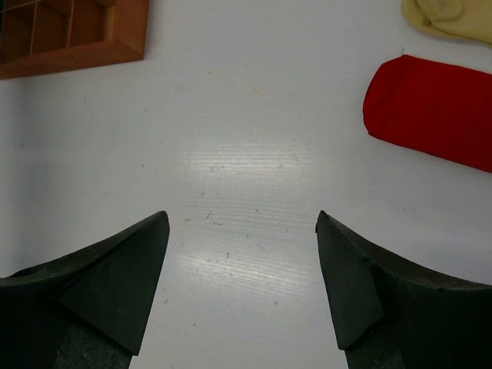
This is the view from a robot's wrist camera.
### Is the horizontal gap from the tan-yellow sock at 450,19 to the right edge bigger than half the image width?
No

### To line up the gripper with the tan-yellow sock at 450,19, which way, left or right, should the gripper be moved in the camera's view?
Right

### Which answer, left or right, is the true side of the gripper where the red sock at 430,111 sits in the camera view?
Right

